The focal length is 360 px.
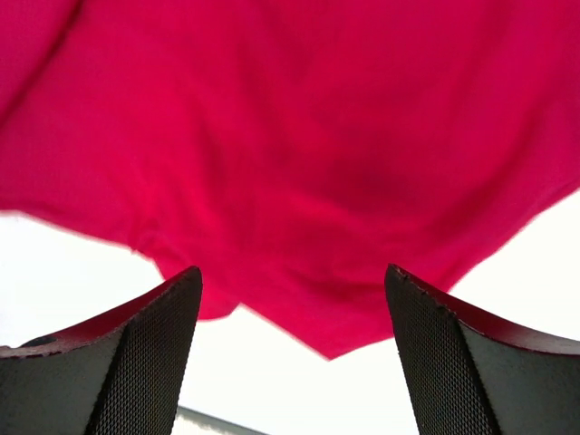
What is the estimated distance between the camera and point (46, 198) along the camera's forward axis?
254mm

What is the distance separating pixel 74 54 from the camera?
0.640 ft

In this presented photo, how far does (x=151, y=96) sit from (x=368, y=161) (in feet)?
0.417

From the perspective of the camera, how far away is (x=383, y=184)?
7.50 inches

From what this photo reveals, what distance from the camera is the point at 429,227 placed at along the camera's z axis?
0.650 ft

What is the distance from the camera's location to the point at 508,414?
0.216 ft

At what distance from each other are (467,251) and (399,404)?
0.142 meters

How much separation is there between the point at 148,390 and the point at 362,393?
218 mm

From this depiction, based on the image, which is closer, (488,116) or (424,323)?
(424,323)

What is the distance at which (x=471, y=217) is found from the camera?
0.628ft

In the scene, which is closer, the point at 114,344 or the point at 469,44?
the point at 114,344

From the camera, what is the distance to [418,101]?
170 millimetres

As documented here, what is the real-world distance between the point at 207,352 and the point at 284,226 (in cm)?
14.3

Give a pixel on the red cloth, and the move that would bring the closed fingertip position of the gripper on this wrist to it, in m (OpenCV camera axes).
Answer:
[299, 136], offset (0.003, -0.064, 0.040)

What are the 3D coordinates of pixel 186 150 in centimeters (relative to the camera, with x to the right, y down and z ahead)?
(-6.7, -4.4, 21.4)

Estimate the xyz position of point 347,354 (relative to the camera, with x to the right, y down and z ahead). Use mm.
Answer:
(37, 96, 260)

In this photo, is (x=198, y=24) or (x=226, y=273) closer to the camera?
(x=198, y=24)

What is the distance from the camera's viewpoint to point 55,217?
26.3 centimetres
